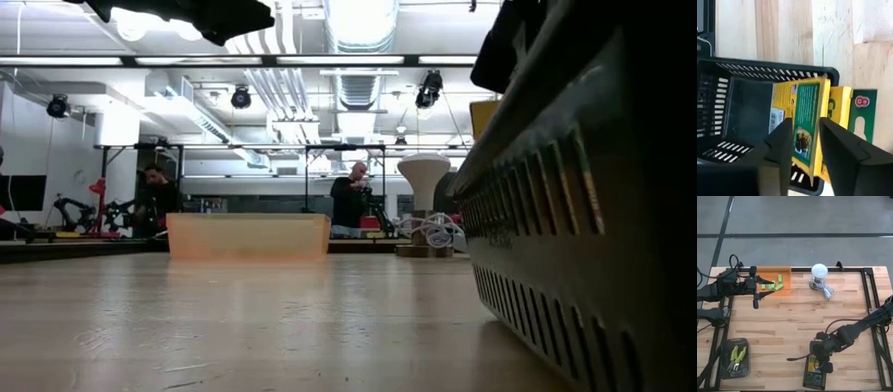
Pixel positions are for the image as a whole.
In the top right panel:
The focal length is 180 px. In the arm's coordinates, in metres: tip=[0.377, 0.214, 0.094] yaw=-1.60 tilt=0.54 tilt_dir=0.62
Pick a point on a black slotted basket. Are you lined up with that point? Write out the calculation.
Black slotted basket: pixel (728, 109)
Spot straight below the gripper: (818, 125)
Offset right in the image ≈ -0.135 m
Offset up in the image ≈ 0.011 m
Image right, in the arm's axes = (cos(yaw), sin(yaw)) = (cos(-1.60), sin(-1.60)) = (-0.029, -1.000)
Image up, in the arm's axes = (-sin(yaw), cos(yaw)) = (1.000, -0.029)
Move = offset right × image right + offset up × image up = -0.135 × (-0.029, -1.000) + 0.011 × (1.000, -0.029) = (0.015, 0.135) m
Goal = tip + move = (0.377, 0.214) + (0.015, 0.135) = (0.392, 0.349) m
Length of the move = √(0.015² + 0.135²) = 0.136 m
Lined up (within 0.02 m)? 0.136 ≥ 0.02, so no
